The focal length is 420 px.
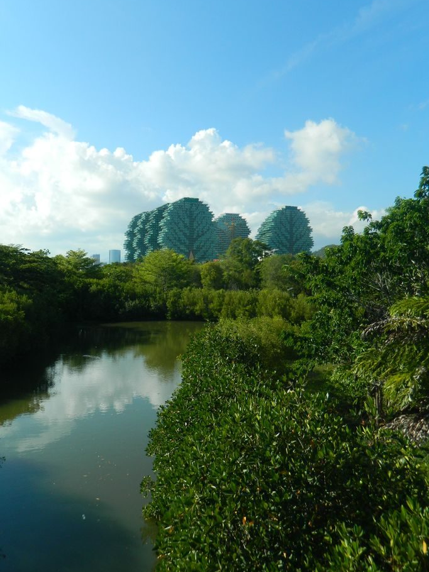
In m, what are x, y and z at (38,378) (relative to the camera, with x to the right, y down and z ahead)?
(-8.38, 4.37, 20.08)

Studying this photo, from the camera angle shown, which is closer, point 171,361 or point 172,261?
point 171,361

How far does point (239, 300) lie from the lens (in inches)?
1490

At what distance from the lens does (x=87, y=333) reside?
36.0 meters

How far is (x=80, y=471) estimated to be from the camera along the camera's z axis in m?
10.2

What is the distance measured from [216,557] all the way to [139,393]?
14.3 metres

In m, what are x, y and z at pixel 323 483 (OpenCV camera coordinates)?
(0.91, 1.66, 3.59)

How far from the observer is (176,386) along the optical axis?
730 inches

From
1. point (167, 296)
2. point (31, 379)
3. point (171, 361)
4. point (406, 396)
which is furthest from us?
point (167, 296)

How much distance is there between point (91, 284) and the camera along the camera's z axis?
4358cm

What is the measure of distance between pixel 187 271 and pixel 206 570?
160ft

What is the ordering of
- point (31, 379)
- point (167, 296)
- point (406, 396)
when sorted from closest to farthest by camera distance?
point (406, 396) < point (31, 379) < point (167, 296)

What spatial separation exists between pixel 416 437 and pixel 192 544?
6355mm

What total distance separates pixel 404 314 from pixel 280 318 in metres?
13.4

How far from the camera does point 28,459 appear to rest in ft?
36.0

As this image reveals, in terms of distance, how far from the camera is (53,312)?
30330 millimetres

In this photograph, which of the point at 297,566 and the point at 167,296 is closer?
the point at 297,566

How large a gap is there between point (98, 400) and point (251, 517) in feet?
45.7

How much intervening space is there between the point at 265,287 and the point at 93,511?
3764cm

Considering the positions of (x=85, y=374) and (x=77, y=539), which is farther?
(x=85, y=374)

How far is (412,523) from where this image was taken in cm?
256

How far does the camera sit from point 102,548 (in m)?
7.49

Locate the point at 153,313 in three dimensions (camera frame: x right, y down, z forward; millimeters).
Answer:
(-6438, 2867, 44251)
